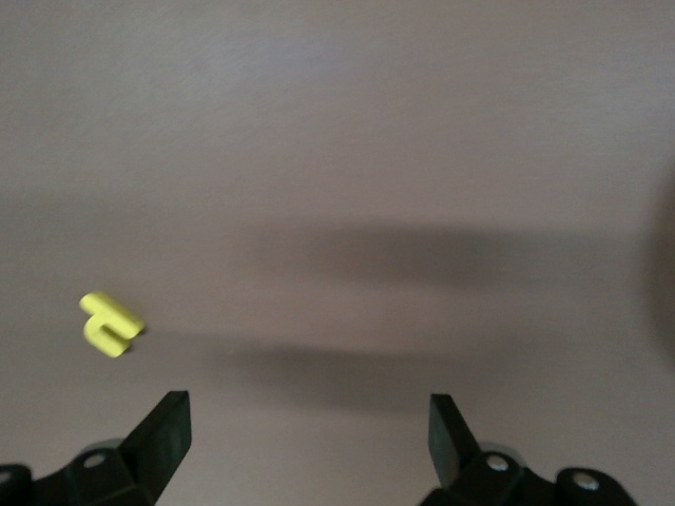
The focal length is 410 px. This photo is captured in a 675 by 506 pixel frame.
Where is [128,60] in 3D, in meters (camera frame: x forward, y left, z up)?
(0.197, 0.103, 0.094)

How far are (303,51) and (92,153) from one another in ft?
0.389

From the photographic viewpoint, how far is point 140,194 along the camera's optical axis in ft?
0.692

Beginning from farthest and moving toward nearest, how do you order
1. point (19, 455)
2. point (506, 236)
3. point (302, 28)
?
point (19, 455)
point (506, 236)
point (302, 28)

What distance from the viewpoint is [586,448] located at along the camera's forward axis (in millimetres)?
244

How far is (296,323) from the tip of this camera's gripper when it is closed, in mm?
68

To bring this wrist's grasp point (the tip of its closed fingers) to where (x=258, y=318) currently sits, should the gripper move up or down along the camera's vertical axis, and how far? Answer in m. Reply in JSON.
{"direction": "up", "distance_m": 0.024}

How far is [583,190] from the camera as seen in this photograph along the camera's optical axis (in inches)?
8.28

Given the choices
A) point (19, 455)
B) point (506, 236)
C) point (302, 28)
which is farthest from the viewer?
point (19, 455)

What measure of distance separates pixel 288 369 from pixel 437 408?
118mm

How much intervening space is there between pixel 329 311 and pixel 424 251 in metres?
0.061

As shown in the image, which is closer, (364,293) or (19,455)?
(364,293)

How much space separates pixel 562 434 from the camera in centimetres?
24.2

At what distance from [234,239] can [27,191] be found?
11.0 cm

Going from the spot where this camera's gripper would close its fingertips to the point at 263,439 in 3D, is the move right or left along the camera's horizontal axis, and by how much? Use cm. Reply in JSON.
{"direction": "left", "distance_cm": 3.5}

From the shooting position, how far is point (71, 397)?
0.778 feet

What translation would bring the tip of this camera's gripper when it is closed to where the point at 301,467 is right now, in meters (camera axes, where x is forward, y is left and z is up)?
(0.084, 0.013, -0.070)

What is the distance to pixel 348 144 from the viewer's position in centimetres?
20.6

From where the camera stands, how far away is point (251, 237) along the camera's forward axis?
0.709ft

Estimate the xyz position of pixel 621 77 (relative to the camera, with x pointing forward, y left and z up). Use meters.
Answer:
(0.198, -0.138, 0.087)

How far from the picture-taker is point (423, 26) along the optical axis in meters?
0.193

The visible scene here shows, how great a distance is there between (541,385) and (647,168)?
0.130 metres

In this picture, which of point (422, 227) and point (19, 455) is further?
point (19, 455)

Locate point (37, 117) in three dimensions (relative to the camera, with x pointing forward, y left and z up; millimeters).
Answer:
(202, 152, 69)

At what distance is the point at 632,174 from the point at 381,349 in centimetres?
16.0

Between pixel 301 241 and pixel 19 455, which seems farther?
pixel 19 455

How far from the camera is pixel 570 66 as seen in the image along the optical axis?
0.197m
